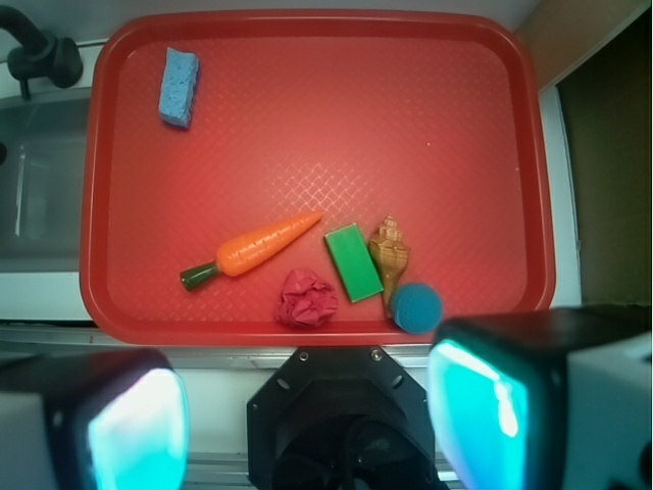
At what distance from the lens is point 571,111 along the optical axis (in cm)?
31.2

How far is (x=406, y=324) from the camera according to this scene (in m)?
0.273

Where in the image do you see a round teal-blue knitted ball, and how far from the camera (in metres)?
[417, 307], 0.275 metres

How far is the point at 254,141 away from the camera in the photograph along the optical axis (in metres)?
0.301

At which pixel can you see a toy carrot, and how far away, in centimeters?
[260, 250], 28.0 centimeters

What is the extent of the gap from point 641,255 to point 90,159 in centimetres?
47.4

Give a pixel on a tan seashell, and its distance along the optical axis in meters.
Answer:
(388, 256), 0.280 meters

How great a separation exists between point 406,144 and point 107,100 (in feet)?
0.907

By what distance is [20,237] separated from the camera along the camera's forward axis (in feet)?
0.968

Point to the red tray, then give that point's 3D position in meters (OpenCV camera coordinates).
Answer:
(307, 134), at (-0.002, -0.104, 0.303)

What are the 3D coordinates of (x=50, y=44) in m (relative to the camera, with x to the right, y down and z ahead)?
(-0.244, -0.193, 0.285)

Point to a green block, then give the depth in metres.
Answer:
(354,261), 0.285 metres

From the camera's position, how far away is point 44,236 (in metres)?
0.295

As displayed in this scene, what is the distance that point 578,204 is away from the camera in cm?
31.4

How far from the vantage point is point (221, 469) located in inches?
10.96

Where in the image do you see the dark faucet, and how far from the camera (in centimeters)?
[36, 52], 28.1 centimeters

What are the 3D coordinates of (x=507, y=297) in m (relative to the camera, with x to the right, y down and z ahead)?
(0.178, 0.043, 0.296)

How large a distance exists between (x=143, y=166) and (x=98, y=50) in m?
0.142

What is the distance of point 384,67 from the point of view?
0.310 metres

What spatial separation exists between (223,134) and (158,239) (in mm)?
110
